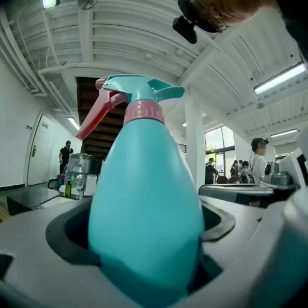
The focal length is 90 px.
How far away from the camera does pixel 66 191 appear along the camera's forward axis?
1.975ft

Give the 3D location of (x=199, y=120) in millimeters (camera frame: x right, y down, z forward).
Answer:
(846, -616, 1519)

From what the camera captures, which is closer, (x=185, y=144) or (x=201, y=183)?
(x=201, y=183)

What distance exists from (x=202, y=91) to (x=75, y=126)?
419.4 centimetres

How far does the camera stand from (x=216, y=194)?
103mm

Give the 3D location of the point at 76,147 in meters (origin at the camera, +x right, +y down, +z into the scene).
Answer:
(-3.651, -0.298, 3.440)

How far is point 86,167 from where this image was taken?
62.79 inches

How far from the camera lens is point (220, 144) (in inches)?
238.52

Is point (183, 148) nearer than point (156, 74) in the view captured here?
No

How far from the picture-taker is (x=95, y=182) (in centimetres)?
130.6

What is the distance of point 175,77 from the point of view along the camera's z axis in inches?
56.14

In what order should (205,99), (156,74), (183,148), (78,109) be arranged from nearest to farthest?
(156,74) < (78,109) < (205,99) < (183,148)

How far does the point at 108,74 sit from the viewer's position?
108.7cm

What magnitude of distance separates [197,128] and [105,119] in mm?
2002

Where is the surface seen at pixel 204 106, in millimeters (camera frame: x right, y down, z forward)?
(1152, -1050, 1772)

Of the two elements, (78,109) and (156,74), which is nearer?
(156,74)

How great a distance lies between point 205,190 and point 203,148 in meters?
1.52

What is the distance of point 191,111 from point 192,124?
280 millimetres

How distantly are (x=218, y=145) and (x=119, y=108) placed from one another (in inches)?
283.18

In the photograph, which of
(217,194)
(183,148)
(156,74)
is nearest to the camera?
(217,194)

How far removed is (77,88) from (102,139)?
1.41m

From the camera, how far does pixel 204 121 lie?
6.17m

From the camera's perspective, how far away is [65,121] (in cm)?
240.7
